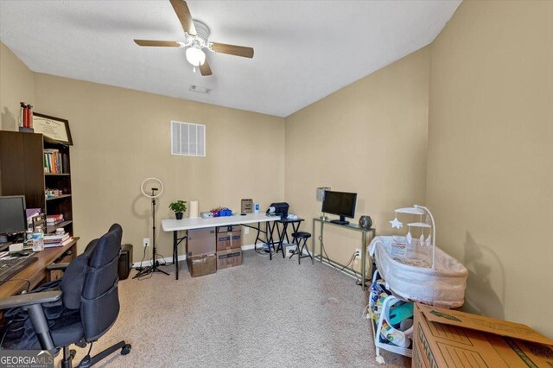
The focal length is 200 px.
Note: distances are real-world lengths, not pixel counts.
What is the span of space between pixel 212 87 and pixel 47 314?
289 cm

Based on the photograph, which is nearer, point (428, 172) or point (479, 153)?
point (479, 153)

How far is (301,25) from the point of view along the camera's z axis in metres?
1.79

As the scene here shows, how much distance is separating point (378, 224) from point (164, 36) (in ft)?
10.5

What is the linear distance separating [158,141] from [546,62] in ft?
13.1

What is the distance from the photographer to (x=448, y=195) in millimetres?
1708

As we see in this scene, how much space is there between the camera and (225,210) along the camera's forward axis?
3.65m

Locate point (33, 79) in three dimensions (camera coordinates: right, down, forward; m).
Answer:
(-3.08, -1.32, 2.55)

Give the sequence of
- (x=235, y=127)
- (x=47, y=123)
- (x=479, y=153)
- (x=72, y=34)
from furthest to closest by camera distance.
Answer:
(x=235, y=127) → (x=47, y=123) → (x=72, y=34) → (x=479, y=153)

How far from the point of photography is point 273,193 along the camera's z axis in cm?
434

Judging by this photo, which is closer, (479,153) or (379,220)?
(479,153)

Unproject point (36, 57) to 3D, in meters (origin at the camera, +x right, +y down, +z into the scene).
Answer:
(-2.69, -1.42, 2.26)

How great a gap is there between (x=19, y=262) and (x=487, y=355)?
304 cm

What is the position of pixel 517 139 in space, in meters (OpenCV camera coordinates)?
(1.37, -0.25, 1.14)

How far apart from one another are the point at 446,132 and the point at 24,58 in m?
4.44

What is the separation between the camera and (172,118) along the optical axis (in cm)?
338

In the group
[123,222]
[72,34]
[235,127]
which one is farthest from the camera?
[235,127]

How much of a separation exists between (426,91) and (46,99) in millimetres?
4601

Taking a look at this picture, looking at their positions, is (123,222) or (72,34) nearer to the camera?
(72,34)

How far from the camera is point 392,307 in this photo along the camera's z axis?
166cm

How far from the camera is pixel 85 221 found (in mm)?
2859

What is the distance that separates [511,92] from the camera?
118cm

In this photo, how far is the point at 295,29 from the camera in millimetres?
1843
